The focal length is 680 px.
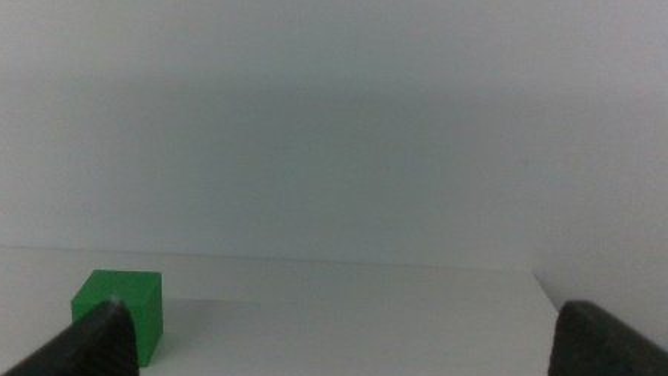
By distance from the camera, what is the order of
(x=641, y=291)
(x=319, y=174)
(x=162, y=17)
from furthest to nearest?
(x=641, y=291)
(x=319, y=174)
(x=162, y=17)

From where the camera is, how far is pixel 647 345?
101 mm

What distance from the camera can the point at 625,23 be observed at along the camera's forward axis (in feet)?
1.94

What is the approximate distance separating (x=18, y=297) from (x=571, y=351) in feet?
1.79

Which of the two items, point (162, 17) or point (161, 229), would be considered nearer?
point (162, 17)

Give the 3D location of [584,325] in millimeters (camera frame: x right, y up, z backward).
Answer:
(39, -21, -107)

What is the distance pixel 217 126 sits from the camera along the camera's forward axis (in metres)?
0.61

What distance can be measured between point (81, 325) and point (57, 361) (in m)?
0.01

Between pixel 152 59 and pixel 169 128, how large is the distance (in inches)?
2.50

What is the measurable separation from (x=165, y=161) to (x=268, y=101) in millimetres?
112

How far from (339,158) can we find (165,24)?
0.637 feet

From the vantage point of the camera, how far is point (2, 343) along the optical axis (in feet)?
1.62

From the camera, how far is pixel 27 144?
607mm

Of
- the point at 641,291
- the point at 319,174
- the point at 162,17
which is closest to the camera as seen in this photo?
the point at 162,17

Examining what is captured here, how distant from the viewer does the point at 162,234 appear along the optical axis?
642mm

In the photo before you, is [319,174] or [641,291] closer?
[319,174]

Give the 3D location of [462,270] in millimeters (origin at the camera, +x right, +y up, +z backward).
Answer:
(123, -80, -664)

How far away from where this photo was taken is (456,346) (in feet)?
1.75

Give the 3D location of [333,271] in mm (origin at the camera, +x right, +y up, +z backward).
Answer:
(-1, -79, -642)

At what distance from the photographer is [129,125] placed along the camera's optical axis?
1.987ft

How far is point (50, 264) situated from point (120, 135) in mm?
138

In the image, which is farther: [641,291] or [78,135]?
[641,291]

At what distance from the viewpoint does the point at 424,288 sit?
625 millimetres
